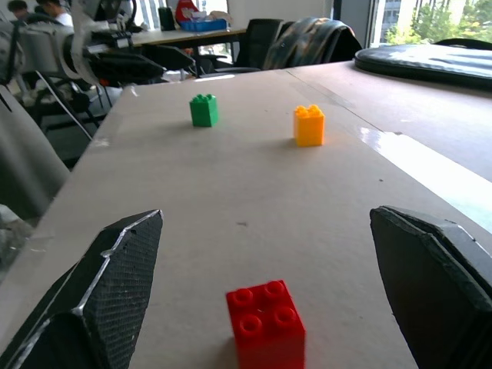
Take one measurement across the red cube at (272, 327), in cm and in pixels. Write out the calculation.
True size ≈ 3.0 cm
Endpoints: (233, 335), (301, 322)
Apparent size = √((301 - 233)² + (335 - 322)²) = 69 px
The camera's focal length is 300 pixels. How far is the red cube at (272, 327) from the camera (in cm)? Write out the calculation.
Depth = focal length · true size / apparent size = 300 · 3.0 / 69 = 13.0 cm
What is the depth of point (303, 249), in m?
0.217
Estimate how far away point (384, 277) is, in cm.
9.1
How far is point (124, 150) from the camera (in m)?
0.402
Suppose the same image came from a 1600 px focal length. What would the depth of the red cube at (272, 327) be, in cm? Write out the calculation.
Depth = focal length · true size / apparent size = 1600 · 3.0 / 69 = 69.6 cm
